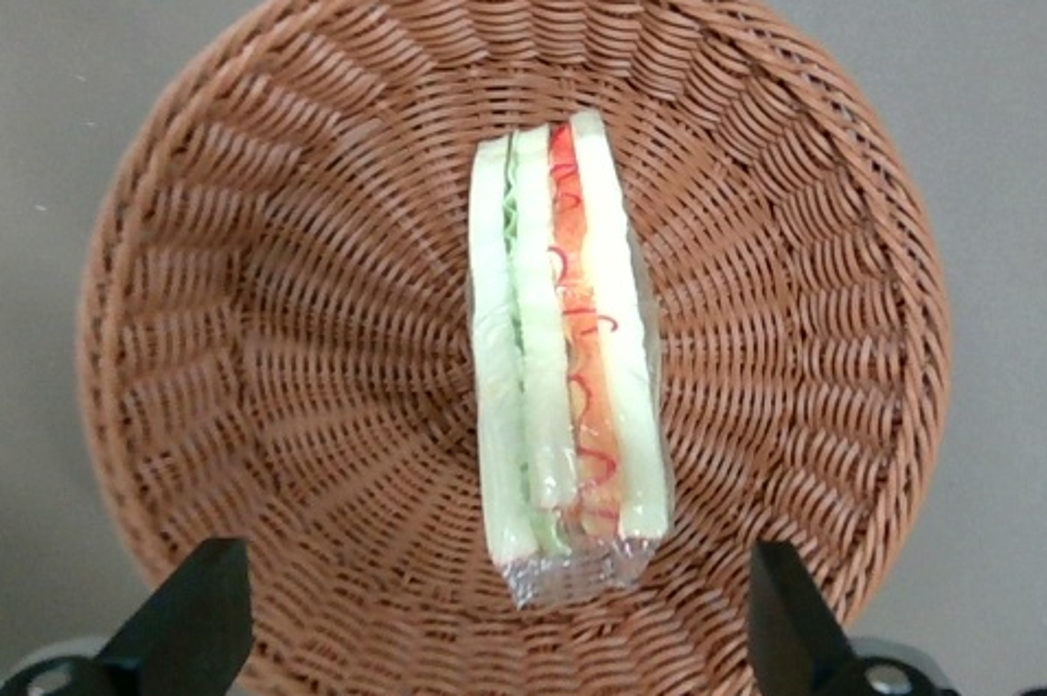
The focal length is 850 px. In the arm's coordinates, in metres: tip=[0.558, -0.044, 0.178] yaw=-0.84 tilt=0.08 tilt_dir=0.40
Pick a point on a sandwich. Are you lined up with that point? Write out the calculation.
Sandwich: at (570, 364)
Spot straight below the gripper: (515, 461)
Offset right in the image ≈ 0.015 m
Offset up in the image ≈ 0.023 m
Image right, in the arm's axes = (cos(yaw), sin(yaw)) = (cos(-0.84), sin(-0.84)) = (0.667, -0.745)
Image up, in the arm's axes = (-sin(yaw), cos(yaw)) = (0.745, 0.667)
Move = offset right × image right + offset up × image up = 0.015 × (0.667, -0.745) + 0.023 × (0.745, 0.667) = (0.027, 0.004) m
New position = tip + move = (0.558, -0.044) + (0.027, 0.004) = (0.585, -0.040) m
Length of the move = √(0.027² + 0.004²) = 0.027 m
Lined up (within 0.02 m)? 0.027 ≥ 0.02, so no
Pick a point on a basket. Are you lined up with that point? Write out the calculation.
Basket: at (279, 202)
Spot straight below the gripper: (515, 461)
Offset right in the image ≈ -0.092 m
Offset up in the image ≈ 0.069 m
Image right, in the arm's axes = (cos(yaw), sin(yaw)) = (cos(-0.84), sin(-0.84)) = (0.667, -0.745)
Image up, in the arm's axes = (-sin(yaw), cos(yaw)) = (0.745, 0.667)
Move = offset right × image right + offset up × image up = -0.092 × (0.667, -0.745) + 0.069 × (0.745, 0.667) = (-0.010, 0.115) m
New position = tip + move = (0.558, -0.044) + (-0.010, 0.115) = (0.548, 0.071) m
Length of the move = √((-0.010)² + 0.115²) = 0.115 m
Lined up (within 0.02 m)? 0.115 ≥ 0.02, so no
